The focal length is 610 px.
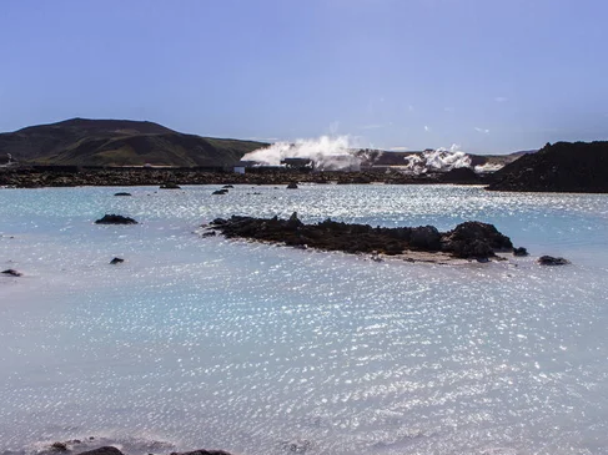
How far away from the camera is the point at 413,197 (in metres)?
58.6

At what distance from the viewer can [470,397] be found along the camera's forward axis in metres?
8.33

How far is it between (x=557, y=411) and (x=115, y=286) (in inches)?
457

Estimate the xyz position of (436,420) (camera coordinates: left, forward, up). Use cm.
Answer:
(-165, 760, -241)

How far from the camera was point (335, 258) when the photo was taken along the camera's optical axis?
2074cm

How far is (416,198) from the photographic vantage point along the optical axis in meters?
56.6

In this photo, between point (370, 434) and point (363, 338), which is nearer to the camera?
point (370, 434)

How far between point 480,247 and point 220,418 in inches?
583

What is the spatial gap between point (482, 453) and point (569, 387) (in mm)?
2651

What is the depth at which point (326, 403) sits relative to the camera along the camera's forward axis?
814cm

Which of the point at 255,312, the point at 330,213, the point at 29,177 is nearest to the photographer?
the point at 255,312

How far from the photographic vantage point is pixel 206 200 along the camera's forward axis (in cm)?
5284

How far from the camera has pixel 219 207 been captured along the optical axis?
44801mm

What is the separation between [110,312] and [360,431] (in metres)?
7.61

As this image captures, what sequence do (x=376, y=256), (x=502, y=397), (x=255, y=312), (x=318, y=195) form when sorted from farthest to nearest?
(x=318, y=195) → (x=376, y=256) → (x=255, y=312) → (x=502, y=397)

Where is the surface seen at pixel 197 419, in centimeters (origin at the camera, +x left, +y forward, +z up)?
(132, 766, -240)

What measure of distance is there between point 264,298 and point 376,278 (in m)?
4.00

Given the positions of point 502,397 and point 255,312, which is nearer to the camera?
point 502,397

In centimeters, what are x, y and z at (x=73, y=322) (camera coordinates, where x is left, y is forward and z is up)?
(460, 1228, -189)

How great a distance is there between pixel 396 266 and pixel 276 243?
6544 mm

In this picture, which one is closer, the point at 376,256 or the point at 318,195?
the point at 376,256

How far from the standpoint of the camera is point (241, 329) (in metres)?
11.6

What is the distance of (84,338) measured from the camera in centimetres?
1112
